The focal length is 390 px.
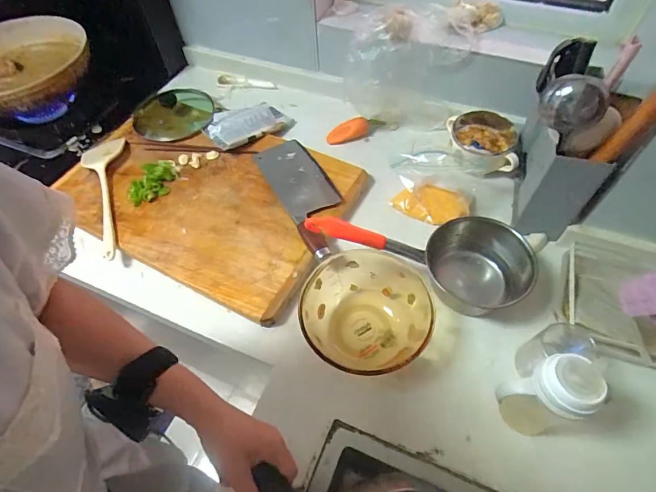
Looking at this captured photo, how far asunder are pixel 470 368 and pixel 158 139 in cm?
72.7

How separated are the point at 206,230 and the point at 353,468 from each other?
0.43 meters

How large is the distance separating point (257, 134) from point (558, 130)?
52.8 cm

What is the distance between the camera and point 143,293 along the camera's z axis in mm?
661

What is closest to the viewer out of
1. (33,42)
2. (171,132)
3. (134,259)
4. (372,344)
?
(372,344)

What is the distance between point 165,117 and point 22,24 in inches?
17.36

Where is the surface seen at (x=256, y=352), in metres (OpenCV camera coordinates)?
(-0.107, 0.159, 0.581)

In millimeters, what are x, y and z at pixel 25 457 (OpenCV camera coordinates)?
(-178, 124, 229)

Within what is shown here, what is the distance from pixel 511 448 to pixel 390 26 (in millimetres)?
698

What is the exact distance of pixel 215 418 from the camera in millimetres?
386

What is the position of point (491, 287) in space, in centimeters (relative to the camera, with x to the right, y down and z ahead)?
(26.0, 6.5, 61.8)

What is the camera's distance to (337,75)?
0.86m

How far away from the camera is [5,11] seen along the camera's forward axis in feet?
3.14

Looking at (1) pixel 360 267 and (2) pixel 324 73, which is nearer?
(1) pixel 360 267

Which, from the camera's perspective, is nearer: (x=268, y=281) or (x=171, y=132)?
(x=268, y=281)

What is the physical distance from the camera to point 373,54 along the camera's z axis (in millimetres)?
702

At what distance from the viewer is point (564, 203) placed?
1.961ft

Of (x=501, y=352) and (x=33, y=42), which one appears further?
(x=33, y=42)

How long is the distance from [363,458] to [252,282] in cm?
29.4

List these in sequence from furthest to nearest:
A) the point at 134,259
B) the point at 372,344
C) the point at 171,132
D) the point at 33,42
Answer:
the point at 33,42 > the point at 171,132 > the point at 134,259 > the point at 372,344

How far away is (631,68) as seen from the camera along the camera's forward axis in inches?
29.37

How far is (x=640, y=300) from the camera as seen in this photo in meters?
0.43

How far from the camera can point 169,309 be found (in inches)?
25.24
